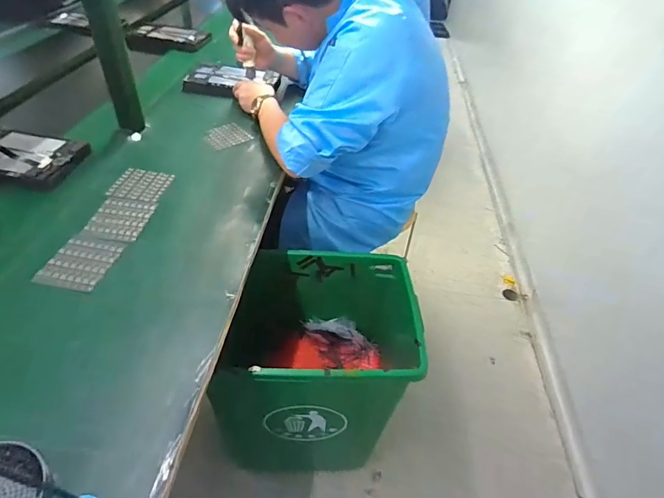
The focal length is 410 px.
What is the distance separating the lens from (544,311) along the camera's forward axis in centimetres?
132.1

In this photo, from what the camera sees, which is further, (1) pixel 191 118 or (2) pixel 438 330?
(2) pixel 438 330

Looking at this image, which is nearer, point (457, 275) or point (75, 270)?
point (75, 270)

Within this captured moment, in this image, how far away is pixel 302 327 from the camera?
3.308 ft

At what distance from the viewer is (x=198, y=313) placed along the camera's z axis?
1.961 ft

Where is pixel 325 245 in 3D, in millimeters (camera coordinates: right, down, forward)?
(-18, -11, 1085)

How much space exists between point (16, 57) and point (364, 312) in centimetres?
129.7

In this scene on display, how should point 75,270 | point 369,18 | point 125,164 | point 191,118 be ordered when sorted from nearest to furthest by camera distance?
point 75,270 < point 369,18 < point 125,164 < point 191,118

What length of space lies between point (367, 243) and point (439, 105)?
384mm

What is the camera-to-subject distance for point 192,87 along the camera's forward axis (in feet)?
3.542

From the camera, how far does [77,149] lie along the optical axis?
82.5 cm

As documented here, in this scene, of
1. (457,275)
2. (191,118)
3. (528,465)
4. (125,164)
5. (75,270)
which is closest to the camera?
(75,270)

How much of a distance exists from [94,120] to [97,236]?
0.405 metres

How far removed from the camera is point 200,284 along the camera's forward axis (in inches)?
24.87

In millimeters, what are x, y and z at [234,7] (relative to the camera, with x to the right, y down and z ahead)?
(-200, -498, 843)

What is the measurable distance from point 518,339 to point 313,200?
0.830 metres

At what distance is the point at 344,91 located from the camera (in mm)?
762

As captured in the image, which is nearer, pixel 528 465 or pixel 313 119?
pixel 313 119

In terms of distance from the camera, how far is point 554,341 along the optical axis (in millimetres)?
1224

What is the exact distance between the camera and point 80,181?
77.3 centimetres

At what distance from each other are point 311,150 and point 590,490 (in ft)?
3.329

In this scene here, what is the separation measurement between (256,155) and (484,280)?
962 millimetres

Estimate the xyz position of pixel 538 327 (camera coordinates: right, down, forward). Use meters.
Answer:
(0.652, 0.248, 1.285)
